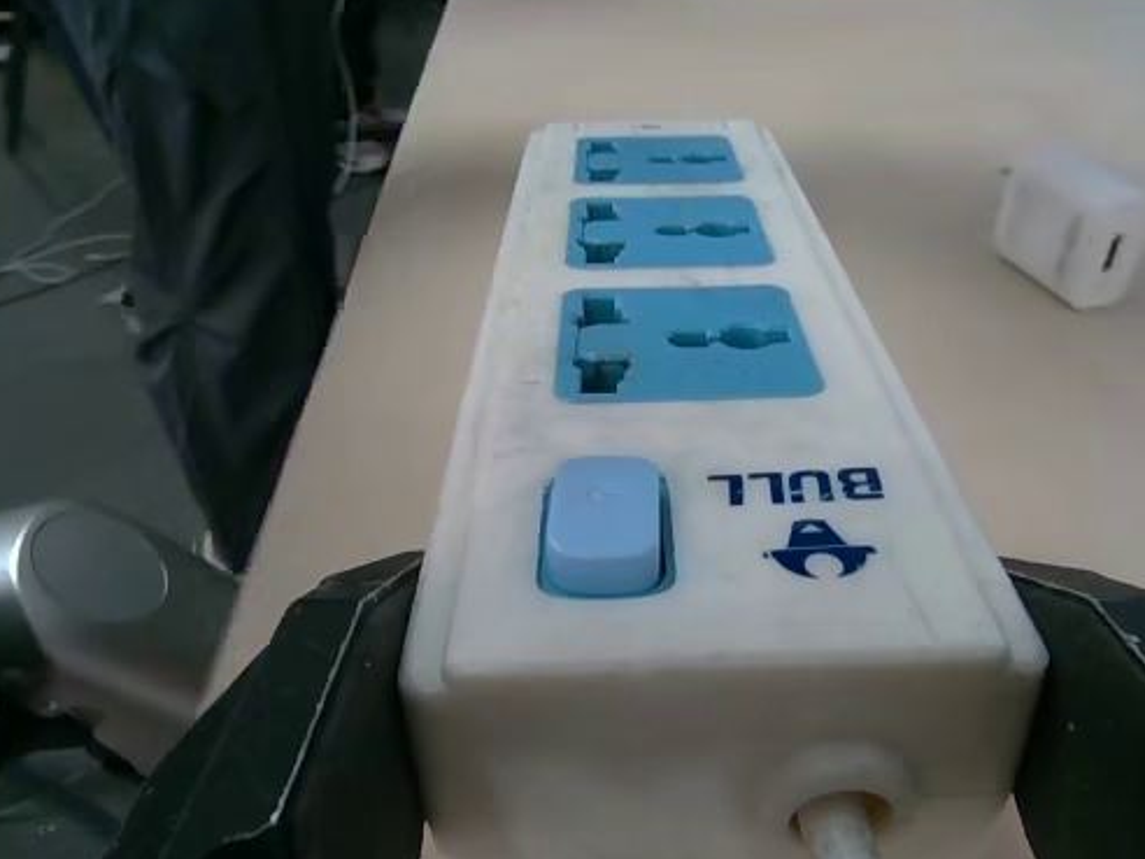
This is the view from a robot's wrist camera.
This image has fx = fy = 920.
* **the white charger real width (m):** 0.049
